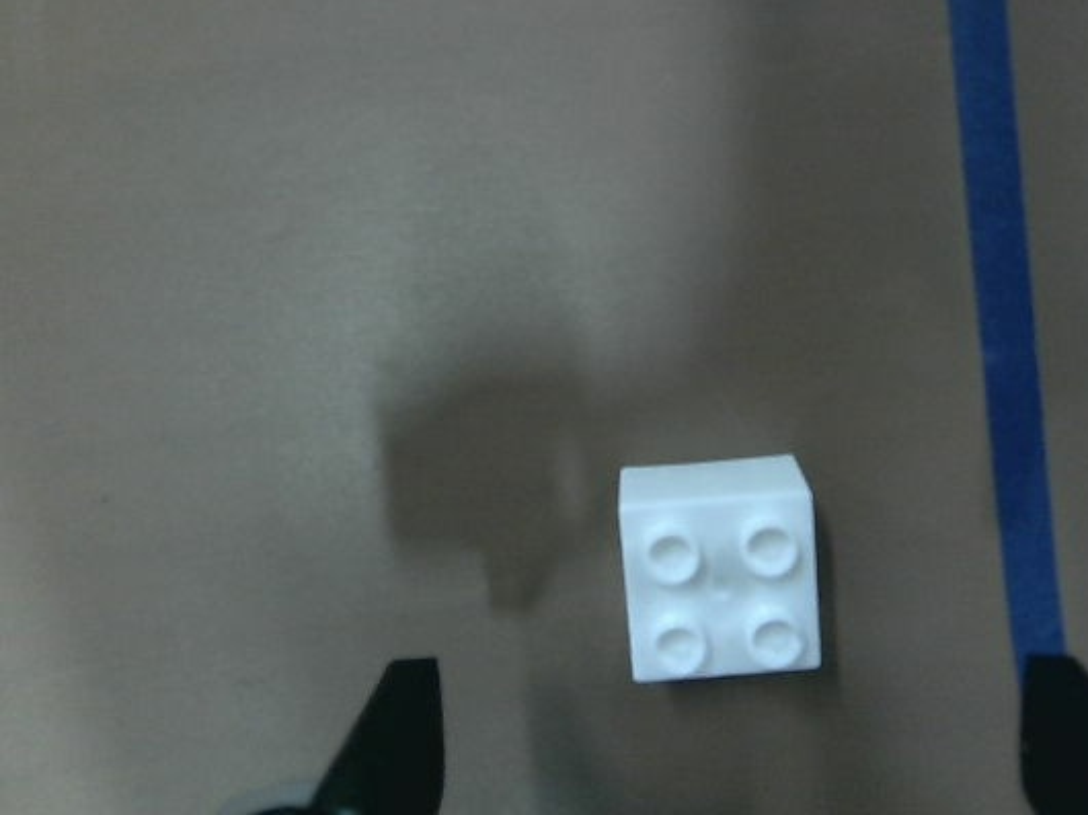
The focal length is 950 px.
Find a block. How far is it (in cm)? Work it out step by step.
Position in the image: (719, 536)
Opposite edges: (712, 463), (728, 674)
Span in the image = sqrt((728 - 712)^2 + (674 - 463)^2) = 212 px
Physical span: about 3.7 cm
Distance = focal length * physical span / span in the image = 950 * 3.7 / 212 = 16.6 cm
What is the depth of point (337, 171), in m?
0.168
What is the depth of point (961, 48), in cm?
16.7
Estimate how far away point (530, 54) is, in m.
0.166
